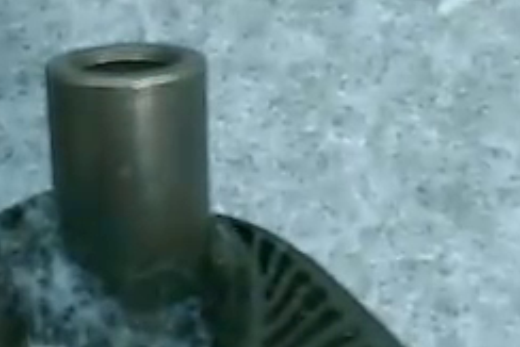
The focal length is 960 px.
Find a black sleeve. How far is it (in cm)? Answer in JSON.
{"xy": [126, 162], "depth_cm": 10.1}
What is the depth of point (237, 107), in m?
0.157
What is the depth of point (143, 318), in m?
0.107
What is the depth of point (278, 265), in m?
0.112
